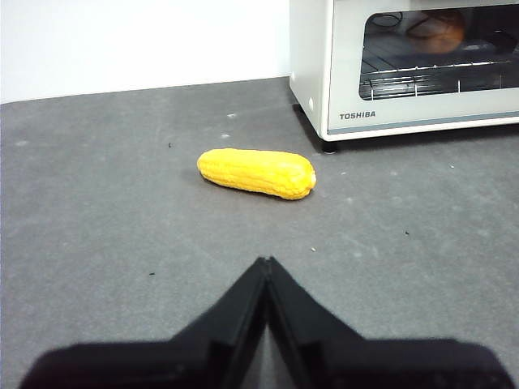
Give the depth of the corn at column 284, row 174 relative to the camera. No need to be exact.
=> Its depth is about 0.35 meters.
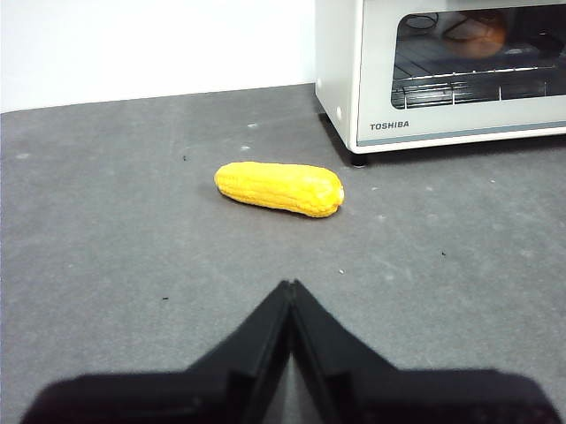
Give the depth of the corn at column 309, row 190 relative to the camera. No need to be exact.
=> Its depth is about 0.35 meters.
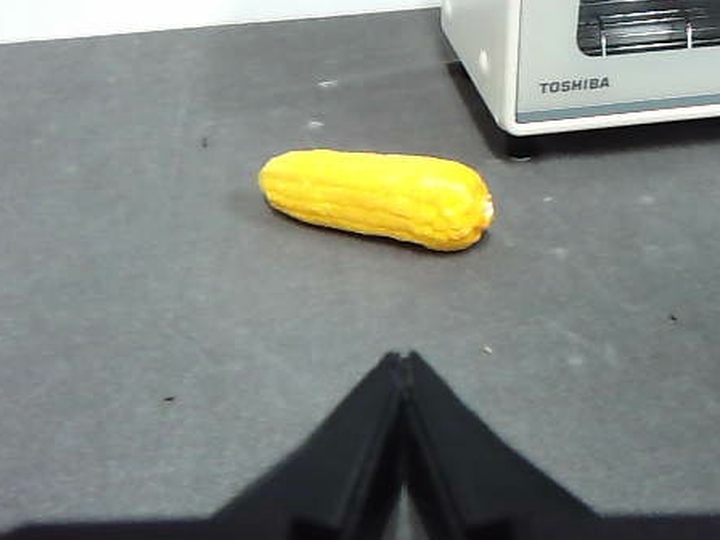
Give the depth of the corn at column 429, row 203 relative to the camera. No need to be exact.
=> Its depth is about 0.35 meters.
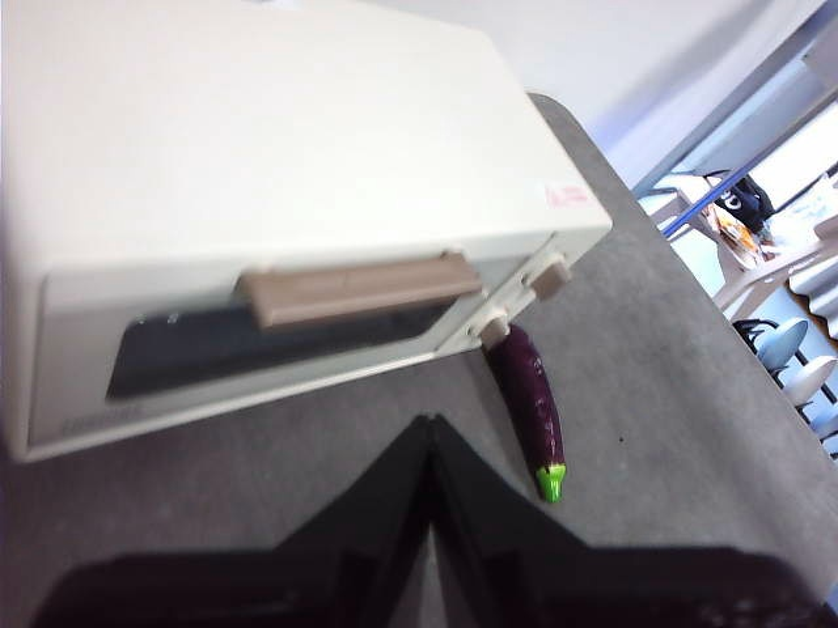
Give the depth of the beige handle at column 333, row 293 relative to the camera. No need to be exact.
=> Its depth is about 0.29 meters.
